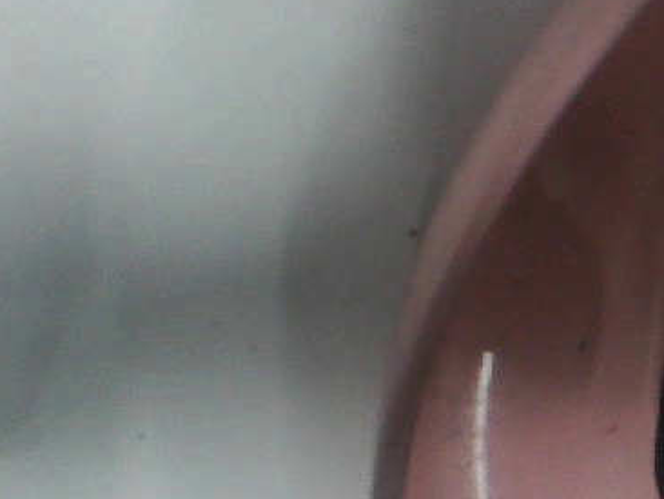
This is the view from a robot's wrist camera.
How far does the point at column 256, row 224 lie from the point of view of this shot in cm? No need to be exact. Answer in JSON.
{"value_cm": 12}
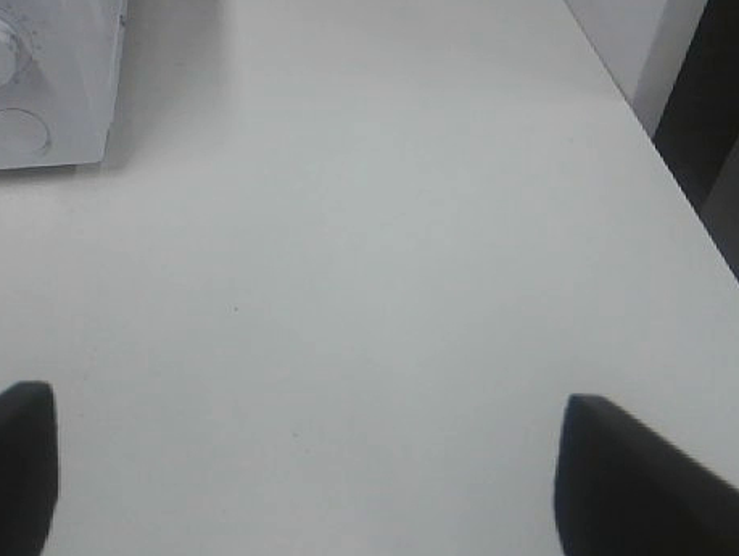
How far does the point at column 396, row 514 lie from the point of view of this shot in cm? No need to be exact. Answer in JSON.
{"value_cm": 37}
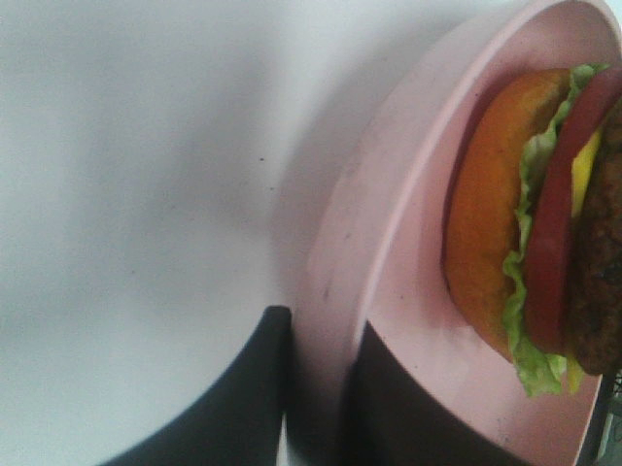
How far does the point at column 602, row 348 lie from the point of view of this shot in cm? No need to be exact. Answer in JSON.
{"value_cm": 13}
